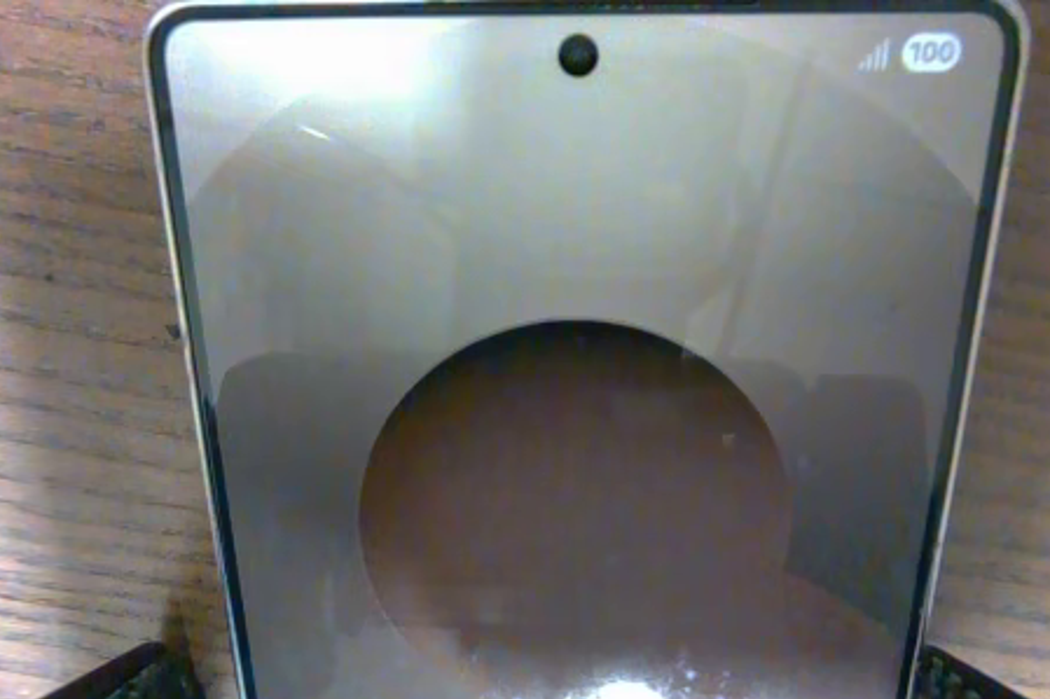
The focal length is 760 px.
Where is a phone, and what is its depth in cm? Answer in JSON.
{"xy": [585, 234], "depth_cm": 7.7}
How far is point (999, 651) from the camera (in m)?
0.10
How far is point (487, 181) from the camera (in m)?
0.07
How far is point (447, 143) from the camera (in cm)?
7.4
